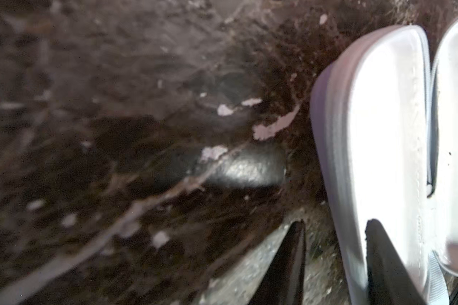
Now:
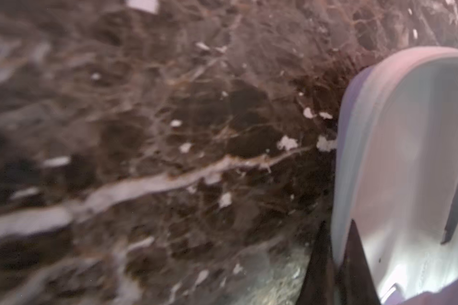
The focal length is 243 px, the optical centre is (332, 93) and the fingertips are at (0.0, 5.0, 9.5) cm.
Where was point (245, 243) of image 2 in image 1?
[209, 260]
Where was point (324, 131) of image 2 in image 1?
[258, 119]
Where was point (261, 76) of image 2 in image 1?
[130, 101]
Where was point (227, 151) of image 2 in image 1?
[133, 198]
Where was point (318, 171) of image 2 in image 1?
[270, 159]
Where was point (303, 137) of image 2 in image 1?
[232, 138]
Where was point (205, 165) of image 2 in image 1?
[110, 223]
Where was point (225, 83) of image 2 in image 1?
[80, 132]
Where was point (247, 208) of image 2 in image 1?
[194, 233]
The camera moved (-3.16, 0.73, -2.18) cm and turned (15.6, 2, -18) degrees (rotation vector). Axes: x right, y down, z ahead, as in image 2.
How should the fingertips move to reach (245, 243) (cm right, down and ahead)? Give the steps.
Match in image 1: (209, 260)
Lens distortion: small
With the camera's turn undone = (209, 260) rotated by (-15.6, -2, 18) degrees = (95, 320)
Parallax in x = 95 − 245 = -150 px
Pixels from centre = 95 − 332 = -237 px
Depth = (focal length × move right − pixels from centre × move ahead) ÷ parallax = (243 × (-3.16) − (-237) × (-2.18)) ÷ (-150) = (-767.88 − 516.66) ÷ (-150) = -1284.54 ÷ (-150) = 8.6 cm
Right of the camera ≈ -3.1 cm
Down from the camera ≈ 4.9 cm
Offset = (right, down, depth) − fingertips = (-3.1, 4.9, 8.6) − (0.0, 5.0, 9.5) = (-3.1, -0.1, -0.9) cm
If I closed now, would that point be between the fingertips? maybe
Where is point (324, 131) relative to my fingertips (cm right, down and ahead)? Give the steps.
Match in image 1: (258, 119)
Lens distortion: small
With the camera's turn undone = (258, 119) rotated by (-15.6, -2, 18) degrees = (229, 161)
Parallax in x = 229 − 324 = -95 px
Pixels from centre = 229 − 332 = -103 px
Depth = (focal length × move right − pixels from centre × move ahead) ÷ parallax = (243 × (-3.16) − (-103) × (-2.18)) ÷ (-95) = (-767.88 − 224.54) ÷ (-95) = -992.42 ÷ (-95) = 10.4 cm
Right of the camera = (x − centre x) × depth ÷ focal length = (324 − 332) × 10.4 ÷ 243 = -0.3 cm
Down from the camera = (y − centre y) × depth ÷ focal length = (131 − 93) × 10.4 ÷ 243 = 1.6 cm
Offset = (right, down, depth) − fingertips = (-0.3, 1.6, 10.4) − (0.0, 5.0, 9.5) = (-0.3, -3.4, 0.9) cm
If I closed now, would that point be between the fingertips? no
